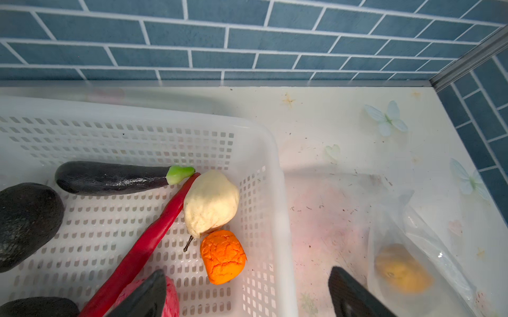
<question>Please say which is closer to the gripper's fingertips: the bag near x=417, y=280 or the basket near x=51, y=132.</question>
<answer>the basket</answer>
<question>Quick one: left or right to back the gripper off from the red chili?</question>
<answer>right</answer>
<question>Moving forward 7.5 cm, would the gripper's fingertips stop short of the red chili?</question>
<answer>yes</answer>
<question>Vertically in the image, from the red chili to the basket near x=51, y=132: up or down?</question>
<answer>up</answer>
